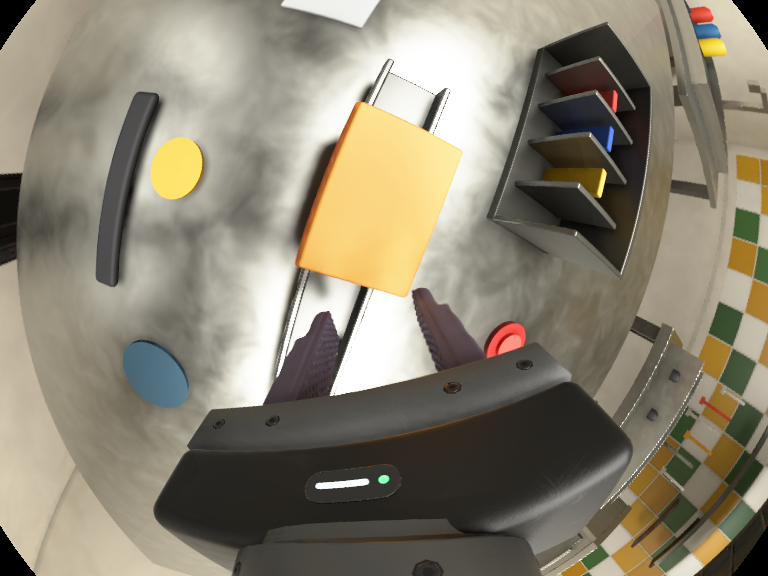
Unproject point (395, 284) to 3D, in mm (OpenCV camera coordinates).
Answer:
(7, -2, 157)

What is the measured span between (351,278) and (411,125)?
0.092m

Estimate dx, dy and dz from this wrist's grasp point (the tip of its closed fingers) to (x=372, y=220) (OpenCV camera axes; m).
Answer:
(0.000, -0.055, -0.043)

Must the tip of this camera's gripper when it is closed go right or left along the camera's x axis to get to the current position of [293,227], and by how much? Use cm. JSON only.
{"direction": "left", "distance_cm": 6.7}

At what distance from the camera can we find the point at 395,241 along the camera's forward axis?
5.85 inches

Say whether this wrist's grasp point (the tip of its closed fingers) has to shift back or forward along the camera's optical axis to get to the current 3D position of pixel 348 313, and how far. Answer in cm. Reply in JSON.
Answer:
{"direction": "forward", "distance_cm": 4.3}

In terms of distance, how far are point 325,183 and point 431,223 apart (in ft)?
0.207

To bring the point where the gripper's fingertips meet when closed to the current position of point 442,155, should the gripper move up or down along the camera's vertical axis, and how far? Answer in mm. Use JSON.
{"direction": "up", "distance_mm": 94}

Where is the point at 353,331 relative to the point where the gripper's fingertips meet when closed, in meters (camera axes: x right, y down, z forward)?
(-0.018, 0.015, 0.027)

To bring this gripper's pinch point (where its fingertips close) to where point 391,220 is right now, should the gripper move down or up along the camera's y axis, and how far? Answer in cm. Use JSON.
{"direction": "up", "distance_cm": 5.6}

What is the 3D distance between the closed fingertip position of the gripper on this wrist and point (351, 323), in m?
0.039

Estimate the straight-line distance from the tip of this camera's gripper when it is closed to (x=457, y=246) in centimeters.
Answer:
11.7

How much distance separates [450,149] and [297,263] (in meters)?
0.109

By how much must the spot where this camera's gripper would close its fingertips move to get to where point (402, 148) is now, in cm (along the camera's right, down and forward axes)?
(1.6, -9.4, -5.2)

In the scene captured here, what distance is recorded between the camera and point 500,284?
279 millimetres

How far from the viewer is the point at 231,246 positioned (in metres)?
0.198

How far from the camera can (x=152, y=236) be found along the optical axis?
0.174 m

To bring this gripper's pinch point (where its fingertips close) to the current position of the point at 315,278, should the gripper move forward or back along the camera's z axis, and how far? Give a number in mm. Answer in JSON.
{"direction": "forward", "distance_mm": 26}

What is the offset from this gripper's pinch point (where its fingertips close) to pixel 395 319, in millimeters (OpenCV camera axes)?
(17, 11, 74)

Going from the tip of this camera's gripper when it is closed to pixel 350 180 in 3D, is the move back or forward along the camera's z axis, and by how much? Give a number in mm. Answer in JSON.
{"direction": "back", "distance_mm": 53}
